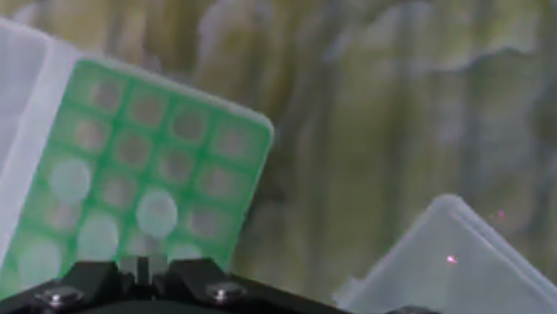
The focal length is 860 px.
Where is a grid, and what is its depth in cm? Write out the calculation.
Position in the image: (151, 158)
Endpoints: (36, 174), (234, 244)
Size in the image = √((234 − 36)² + (244 − 174)²) = 210 px
Physical size ≈ 8.1 cm
Depth = focal length × physical size / size in the image = 860 × 8.1 / 210 = 33.2 cm
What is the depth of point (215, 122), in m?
0.34
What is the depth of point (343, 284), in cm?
46.8
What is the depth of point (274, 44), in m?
0.47
